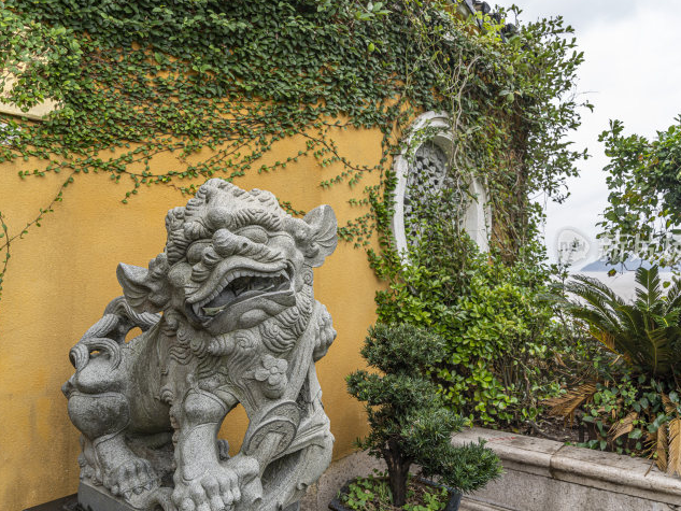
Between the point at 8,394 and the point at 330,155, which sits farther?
the point at 330,155

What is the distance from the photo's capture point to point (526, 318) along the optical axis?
3829 millimetres

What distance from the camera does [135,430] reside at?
220cm

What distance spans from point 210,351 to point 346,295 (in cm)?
199

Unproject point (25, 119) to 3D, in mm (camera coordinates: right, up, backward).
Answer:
(-1699, 734, -2610)

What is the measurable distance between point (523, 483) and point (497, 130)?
3.30 metres

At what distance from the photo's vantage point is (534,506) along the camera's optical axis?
313 centimetres

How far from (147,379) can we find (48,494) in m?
1.20

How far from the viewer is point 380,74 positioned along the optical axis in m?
3.95

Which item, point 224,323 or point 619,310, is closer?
point 224,323

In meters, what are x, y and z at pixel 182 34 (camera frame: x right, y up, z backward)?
(-1.01, 1.42, -3.03)

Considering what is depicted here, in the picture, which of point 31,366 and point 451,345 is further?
point 451,345

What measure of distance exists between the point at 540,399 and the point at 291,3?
11.9ft

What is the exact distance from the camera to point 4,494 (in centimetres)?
252

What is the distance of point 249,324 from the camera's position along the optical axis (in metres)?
1.80

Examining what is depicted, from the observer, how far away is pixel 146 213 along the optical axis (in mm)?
3003

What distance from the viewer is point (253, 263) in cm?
173

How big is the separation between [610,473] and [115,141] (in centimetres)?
364

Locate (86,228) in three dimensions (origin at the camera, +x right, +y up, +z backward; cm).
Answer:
(-148, 16, -281)

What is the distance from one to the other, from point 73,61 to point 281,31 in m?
1.37

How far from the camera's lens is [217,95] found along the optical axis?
3.21m

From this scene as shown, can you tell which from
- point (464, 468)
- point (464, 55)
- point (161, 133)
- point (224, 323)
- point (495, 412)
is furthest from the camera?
point (464, 55)

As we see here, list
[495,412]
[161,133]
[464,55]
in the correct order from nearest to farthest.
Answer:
[161,133] < [495,412] < [464,55]
